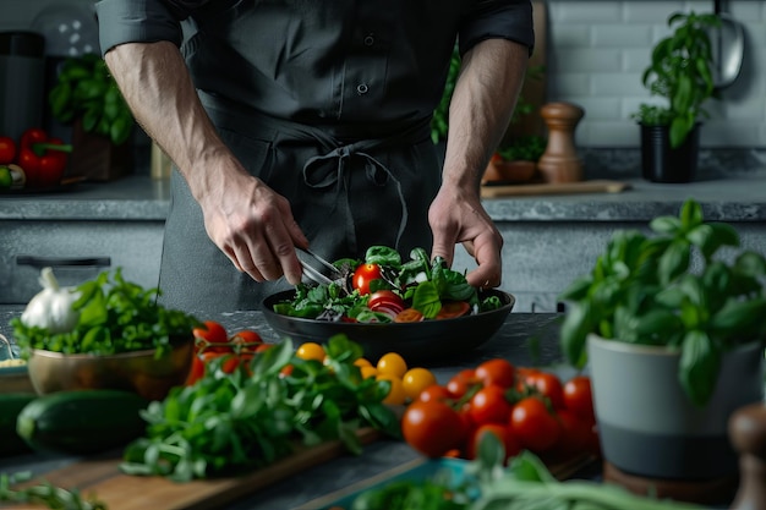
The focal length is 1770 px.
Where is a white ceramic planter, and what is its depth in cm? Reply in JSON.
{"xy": [667, 411], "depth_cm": 144.0}
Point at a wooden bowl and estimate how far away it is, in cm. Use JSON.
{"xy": [111, 371], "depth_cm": 165.8}
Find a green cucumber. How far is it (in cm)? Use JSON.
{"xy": [82, 421], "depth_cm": 160.0}
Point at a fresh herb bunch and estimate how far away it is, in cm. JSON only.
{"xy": [260, 413], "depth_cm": 155.9}
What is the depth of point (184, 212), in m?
2.66
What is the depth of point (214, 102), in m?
2.63
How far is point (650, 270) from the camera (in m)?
1.46
